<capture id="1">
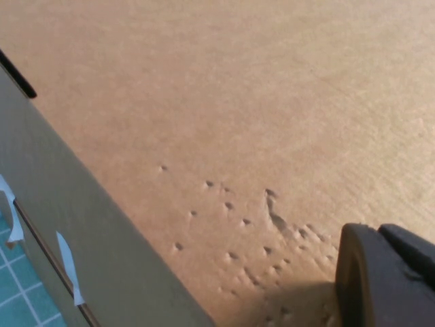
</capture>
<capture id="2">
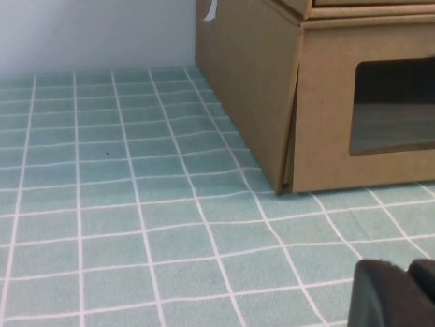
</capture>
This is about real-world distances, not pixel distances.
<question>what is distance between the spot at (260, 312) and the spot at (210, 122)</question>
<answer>About 25.9 cm.</answer>
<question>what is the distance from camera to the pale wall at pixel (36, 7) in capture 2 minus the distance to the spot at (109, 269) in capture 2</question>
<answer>About 25.9 cm further away.</answer>
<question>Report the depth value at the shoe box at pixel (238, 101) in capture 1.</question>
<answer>The depth is 16.8 cm.</answer>
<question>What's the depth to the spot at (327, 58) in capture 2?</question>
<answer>Approximately 38.6 cm.</answer>
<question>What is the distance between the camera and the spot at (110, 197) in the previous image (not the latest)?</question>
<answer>About 12.5 cm from the camera.</answer>
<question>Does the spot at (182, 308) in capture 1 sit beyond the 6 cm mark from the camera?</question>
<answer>Yes</answer>
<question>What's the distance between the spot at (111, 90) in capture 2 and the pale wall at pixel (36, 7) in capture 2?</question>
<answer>About 12.1 cm.</answer>
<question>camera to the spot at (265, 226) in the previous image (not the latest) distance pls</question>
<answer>12.4 cm from the camera.</answer>
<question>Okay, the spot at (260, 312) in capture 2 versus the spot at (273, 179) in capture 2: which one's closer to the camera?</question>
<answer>I'd say the spot at (260, 312) in capture 2.</answer>
